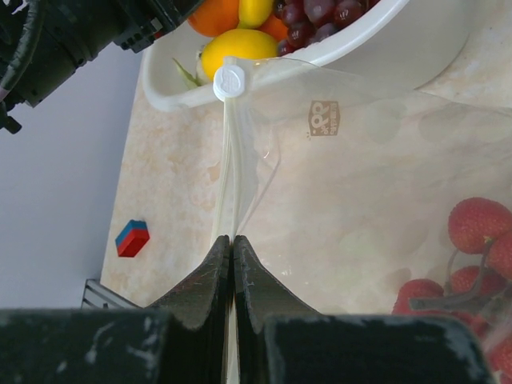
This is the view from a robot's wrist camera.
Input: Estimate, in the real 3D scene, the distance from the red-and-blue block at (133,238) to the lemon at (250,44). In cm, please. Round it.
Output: 41 cm
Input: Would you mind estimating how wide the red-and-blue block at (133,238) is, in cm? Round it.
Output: I'd put it at 5 cm.
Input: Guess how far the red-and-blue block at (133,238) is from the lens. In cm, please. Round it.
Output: The red-and-blue block at (133,238) sits about 61 cm away.
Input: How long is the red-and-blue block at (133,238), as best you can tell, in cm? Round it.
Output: 8 cm, roughly.
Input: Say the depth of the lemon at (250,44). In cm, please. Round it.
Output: 33 cm or so.
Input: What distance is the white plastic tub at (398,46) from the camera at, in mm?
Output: It's about 246 mm away.
